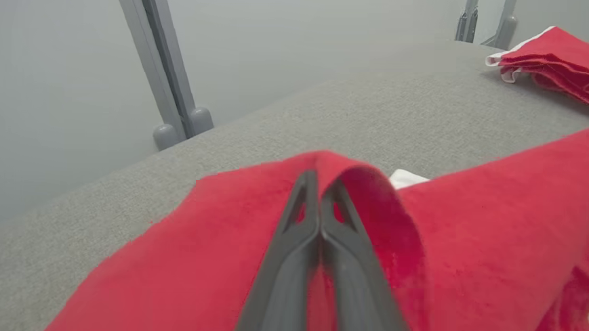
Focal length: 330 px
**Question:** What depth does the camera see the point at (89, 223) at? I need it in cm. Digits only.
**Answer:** 26.0

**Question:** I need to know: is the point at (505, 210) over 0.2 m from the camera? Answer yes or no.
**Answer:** no

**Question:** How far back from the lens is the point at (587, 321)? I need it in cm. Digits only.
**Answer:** 15.3

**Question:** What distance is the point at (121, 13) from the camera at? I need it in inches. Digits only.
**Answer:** 19.3

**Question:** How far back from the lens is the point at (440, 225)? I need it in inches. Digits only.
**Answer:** 5.7

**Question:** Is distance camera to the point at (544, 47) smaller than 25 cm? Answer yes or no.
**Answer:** no

